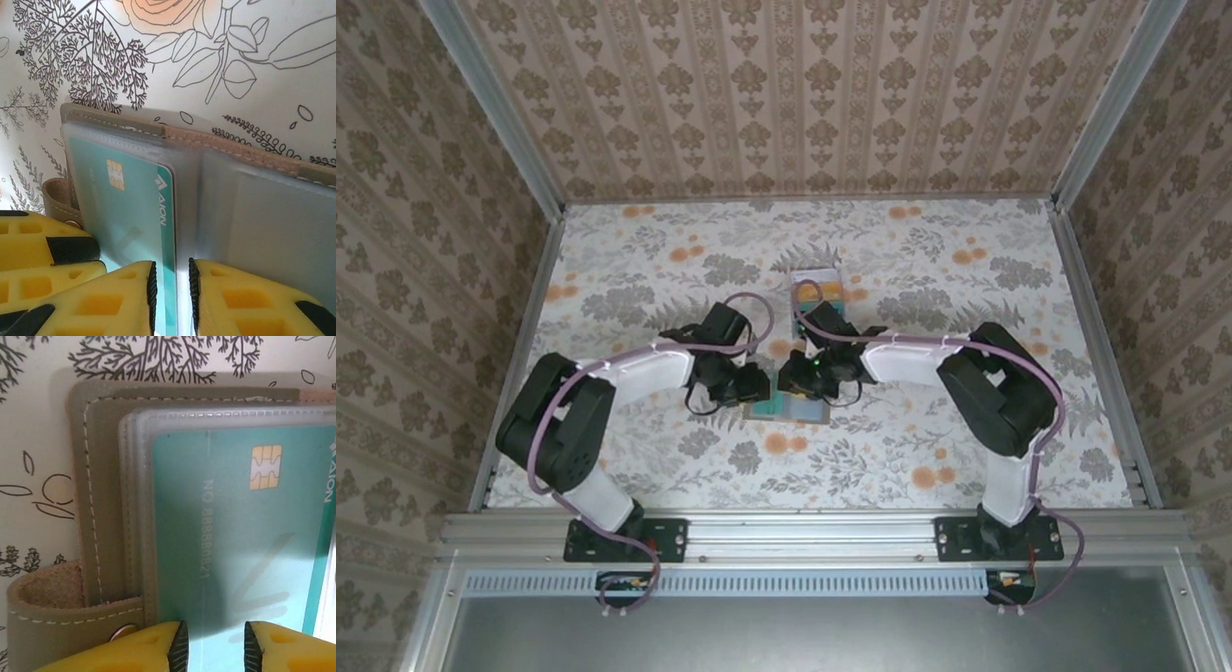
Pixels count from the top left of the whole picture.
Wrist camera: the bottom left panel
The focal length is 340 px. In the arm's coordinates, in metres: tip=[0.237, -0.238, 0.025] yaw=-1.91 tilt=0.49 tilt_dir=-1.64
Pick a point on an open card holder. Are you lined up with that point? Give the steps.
Open card holder: pixel (106, 528)
Where the gripper would land: (210, 629)
Gap right in the image ≈ -0.023 m
Gap up in the image ≈ 0.033 m
Image right, in the arm's axes = (cos(yaw), sin(yaw)) = (cos(-1.91), sin(-1.91)) = (-0.333, -0.943)
Image up, in the arm's axes = (-sin(yaw), cos(yaw)) = (0.943, -0.333)
Move = gap right × image right + gap up × image up = -0.023 × (-0.333, -0.943) + 0.033 × (0.943, -0.333) = (0.039, 0.011) m
New position = tip + move = (0.237, -0.238) + (0.039, 0.011) = (0.276, -0.227) m
Distance to move = √(0.039² + 0.011²) = 0.041 m
Lined up (within 0.02 m)? 0.041 ≥ 0.02, so no
